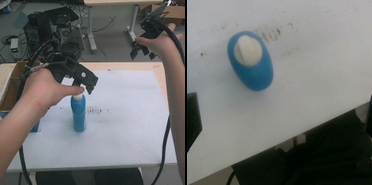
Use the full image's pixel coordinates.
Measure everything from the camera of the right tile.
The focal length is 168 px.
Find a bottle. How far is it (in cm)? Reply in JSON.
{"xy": [252, 64], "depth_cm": 19.7}
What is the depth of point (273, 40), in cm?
38.2
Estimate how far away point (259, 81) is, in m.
0.224
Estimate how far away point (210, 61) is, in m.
0.373
